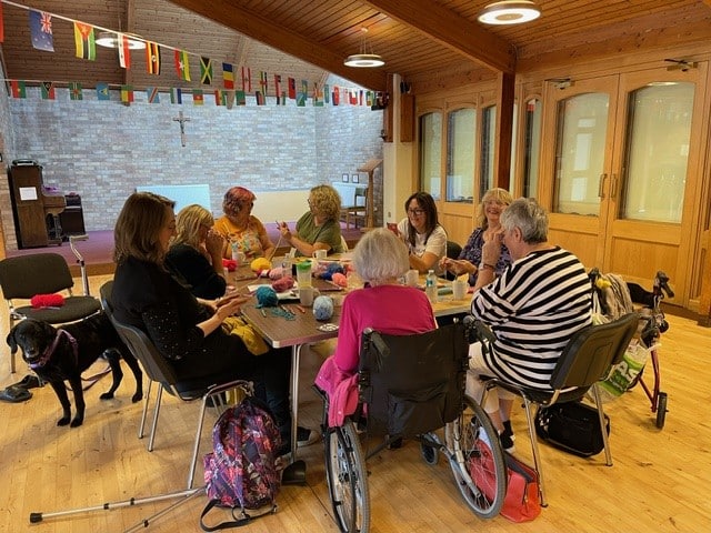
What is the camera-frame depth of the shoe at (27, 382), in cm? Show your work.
Edges: (11, 386), (40, 380)
Real size across the line of sight: about 17.8 cm
Size in the image = sqrt((40 - 11)^2 + (386 - 380)^2) = 30 px
Focal length: about 520 px
Distance = focal length * real size / size in the image = 520 * 17.8 / 30 = 308.5 cm
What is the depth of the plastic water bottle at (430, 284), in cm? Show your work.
Edges: (430, 269), (432, 303)
Real size across the line of sight: about 15.9 cm
Size in the image = sqrt((432 - 430)^2 + (303 - 269)^2) = 34 px
Distance = focal length * real size / size in the image = 520 * 15.9 / 34 = 243.2 cm
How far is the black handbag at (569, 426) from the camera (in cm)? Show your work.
Edges: (535, 428), (601, 429)
Real size across the line of sight: about 29.6 cm
Size in the image = sqrt((601 - 535)^2 + (429 - 428)^2) = 66 px
Distance = focal length * real size / size in the image = 520 * 29.6 / 66 = 233.2 cm
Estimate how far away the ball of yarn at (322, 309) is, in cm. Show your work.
Edges: (323, 295), (323, 321)
Real size across the line of sight: about 10.8 cm
Size in the image = 321 - 295 = 26 px
Distance = focal length * real size / size in the image = 520 * 10.8 / 26 = 216.0 cm
